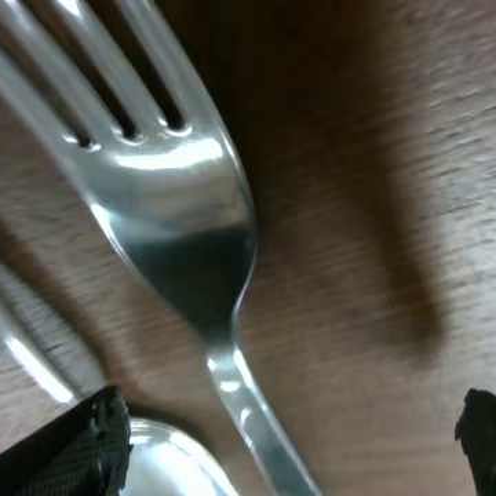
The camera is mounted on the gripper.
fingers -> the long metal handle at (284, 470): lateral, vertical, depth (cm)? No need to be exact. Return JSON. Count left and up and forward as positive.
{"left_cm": 0, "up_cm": -4, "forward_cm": 2}
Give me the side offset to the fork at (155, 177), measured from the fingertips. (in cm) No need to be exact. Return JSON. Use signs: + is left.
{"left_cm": 2}
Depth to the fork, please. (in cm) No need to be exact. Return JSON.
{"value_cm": 7}
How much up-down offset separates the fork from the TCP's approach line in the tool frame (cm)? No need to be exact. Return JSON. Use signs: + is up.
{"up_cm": 5}
